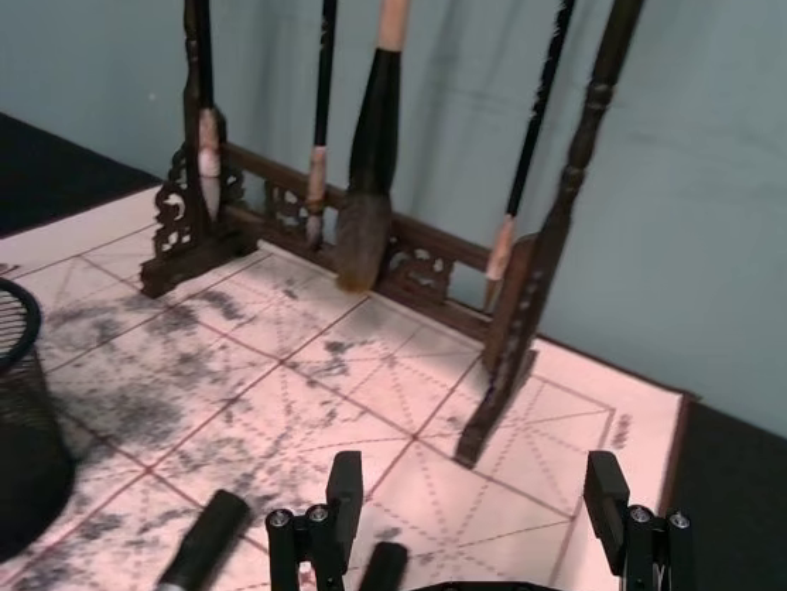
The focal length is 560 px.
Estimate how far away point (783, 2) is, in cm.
29.1
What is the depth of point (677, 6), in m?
0.311
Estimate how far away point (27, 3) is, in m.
0.506
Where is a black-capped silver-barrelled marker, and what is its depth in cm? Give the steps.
Position in the image: (212, 536)
Edge pixels: (174, 558), (211, 581)
Span in pixels = √((211 − 174)² + (581 − 558)²) = 44 px
Actual span ≈ 1.8 cm
Distance = focal length × actual span / span in pixels = 560 × 1.8 / 44 = 22.9 cm
